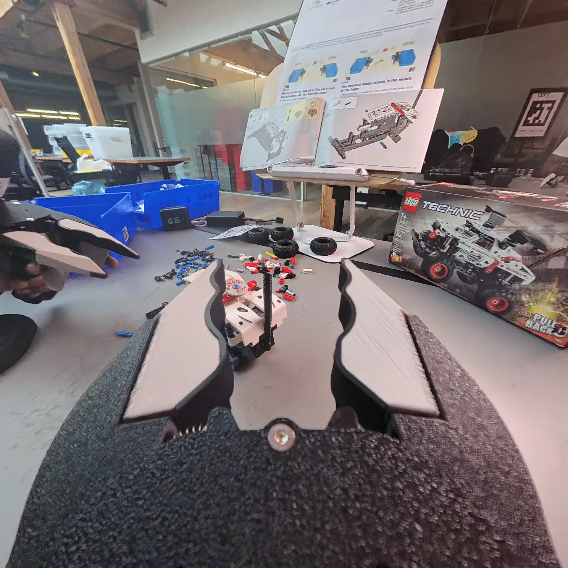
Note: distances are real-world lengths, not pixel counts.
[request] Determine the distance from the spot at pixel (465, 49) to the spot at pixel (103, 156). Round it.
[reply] 4.9 m or so.
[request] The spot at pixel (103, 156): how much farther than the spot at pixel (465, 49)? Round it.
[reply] Looks like 1.1 m.
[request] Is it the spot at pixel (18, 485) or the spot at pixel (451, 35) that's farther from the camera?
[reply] the spot at pixel (451, 35)
